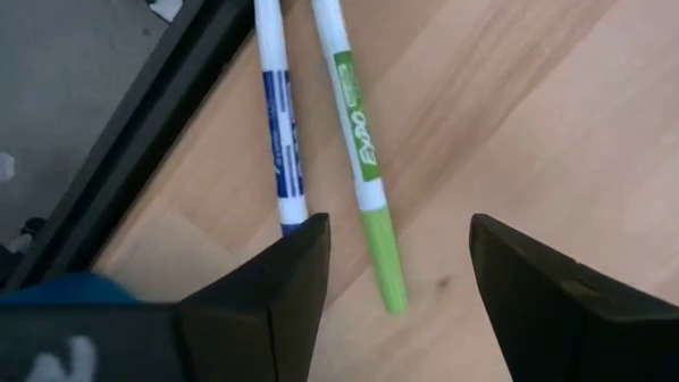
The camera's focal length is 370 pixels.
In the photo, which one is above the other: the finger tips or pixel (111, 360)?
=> The finger tips
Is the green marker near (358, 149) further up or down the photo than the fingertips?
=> Up
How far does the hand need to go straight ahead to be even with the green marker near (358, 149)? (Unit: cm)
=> 4.3 cm
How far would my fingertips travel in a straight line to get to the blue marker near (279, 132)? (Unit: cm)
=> 6.7 cm
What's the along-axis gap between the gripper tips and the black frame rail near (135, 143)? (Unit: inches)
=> 2.1 in
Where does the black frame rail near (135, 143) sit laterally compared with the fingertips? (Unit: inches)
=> Left 4.2 in
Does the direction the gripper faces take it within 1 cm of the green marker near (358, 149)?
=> No
